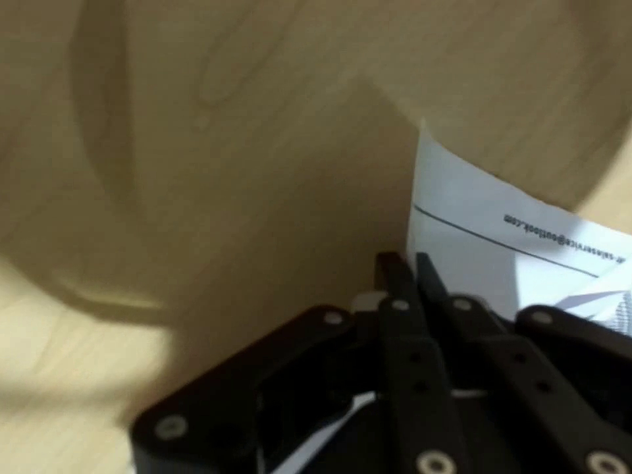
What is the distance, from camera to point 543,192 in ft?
0.678

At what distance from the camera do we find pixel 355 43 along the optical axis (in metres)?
0.146

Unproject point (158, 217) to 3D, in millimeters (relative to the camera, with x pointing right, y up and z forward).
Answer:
(-49, 6, 152)

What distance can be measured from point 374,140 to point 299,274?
0.056 m

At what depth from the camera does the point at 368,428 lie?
8.7cm

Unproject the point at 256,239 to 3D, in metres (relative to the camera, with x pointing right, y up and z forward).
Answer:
(-0.021, -0.001, 0.167)

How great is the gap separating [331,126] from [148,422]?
105 millimetres

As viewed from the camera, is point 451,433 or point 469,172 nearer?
point 451,433

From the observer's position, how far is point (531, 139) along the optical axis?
0.625ft

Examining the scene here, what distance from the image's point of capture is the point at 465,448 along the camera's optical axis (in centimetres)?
7.2

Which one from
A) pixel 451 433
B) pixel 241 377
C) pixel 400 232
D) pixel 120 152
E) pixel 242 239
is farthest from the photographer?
pixel 400 232

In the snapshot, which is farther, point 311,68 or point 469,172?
point 469,172

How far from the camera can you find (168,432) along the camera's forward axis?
83 millimetres

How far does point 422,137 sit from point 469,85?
0.077 ft

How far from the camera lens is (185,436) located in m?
0.083

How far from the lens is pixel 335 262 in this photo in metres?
0.184

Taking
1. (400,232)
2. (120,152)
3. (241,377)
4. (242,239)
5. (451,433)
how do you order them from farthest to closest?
(400,232), (242,239), (120,152), (241,377), (451,433)

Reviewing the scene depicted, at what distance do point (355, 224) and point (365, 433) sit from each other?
10.2 cm

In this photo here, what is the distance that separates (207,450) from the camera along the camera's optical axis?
0.084 m

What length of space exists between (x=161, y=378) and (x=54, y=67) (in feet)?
0.377

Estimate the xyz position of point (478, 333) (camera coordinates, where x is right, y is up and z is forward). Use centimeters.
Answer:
(3.9, -2.3, 11.4)

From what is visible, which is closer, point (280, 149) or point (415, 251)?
point (280, 149)

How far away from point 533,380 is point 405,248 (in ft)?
0.340
